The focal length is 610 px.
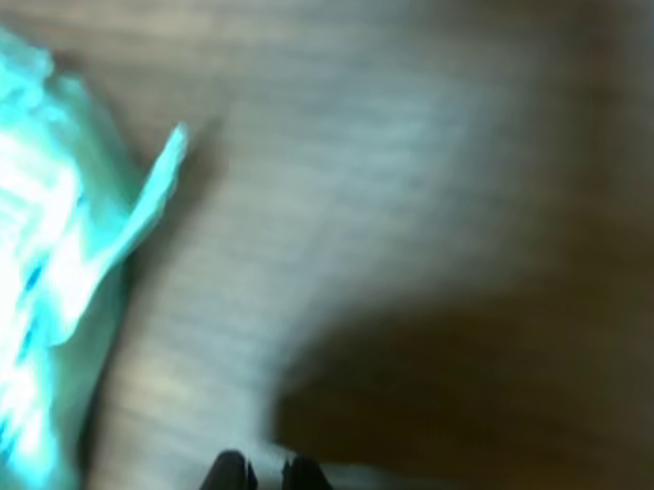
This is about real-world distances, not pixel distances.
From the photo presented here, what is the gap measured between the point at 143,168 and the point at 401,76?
4.2 cm

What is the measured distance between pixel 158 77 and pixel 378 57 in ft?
0.109

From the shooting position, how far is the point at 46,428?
84 mm

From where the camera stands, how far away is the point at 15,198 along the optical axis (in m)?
0.074

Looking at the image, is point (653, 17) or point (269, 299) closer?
point (653, 17)

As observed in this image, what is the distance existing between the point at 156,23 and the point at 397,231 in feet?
0.153

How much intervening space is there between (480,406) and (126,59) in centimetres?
7.5

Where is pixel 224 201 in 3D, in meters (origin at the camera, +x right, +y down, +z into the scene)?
(-0.016, -0.007, 0.094)

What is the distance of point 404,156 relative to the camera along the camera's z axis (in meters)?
0.085

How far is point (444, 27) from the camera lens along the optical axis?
80 mm

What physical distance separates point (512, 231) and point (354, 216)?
0.022 m

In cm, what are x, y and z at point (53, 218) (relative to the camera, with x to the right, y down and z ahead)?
(-3.4, -0.3, 7.4)

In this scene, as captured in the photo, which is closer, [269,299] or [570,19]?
[570,19]

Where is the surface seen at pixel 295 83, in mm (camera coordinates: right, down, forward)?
(-4, -23, 86)

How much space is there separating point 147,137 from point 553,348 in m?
0.068

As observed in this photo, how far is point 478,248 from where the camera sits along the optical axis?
0.086 meters

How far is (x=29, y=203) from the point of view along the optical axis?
0.074 metres

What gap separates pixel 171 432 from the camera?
10.9 cm

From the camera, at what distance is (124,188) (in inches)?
3.29

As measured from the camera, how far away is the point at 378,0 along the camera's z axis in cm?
8.1
